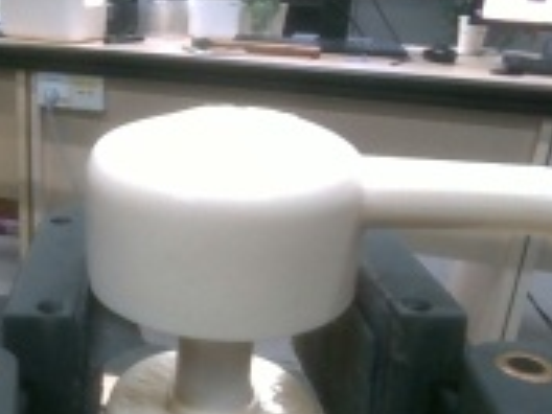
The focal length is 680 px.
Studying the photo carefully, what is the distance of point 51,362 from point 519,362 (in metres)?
0.05

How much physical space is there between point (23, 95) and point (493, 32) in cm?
119.0

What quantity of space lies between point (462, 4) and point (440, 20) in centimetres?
16.4

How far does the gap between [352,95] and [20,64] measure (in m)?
0.54

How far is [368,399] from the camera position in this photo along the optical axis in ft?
0.26

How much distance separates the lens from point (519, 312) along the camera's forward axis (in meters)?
1.72

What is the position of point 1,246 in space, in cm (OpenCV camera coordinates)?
(-91.7, 13.2, 216.4)

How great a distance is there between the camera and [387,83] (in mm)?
1072

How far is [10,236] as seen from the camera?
7.294 feet

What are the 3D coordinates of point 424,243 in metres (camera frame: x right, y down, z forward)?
(0.327, 0.083, 1.648)

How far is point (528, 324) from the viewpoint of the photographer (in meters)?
2.06

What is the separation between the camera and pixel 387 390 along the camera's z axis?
0.255 feet

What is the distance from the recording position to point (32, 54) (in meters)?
1.08

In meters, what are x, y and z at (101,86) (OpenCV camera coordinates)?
(-0.414, -0.288, 1.578)

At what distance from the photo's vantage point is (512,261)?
5.481 feet

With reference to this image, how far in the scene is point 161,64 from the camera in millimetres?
1074
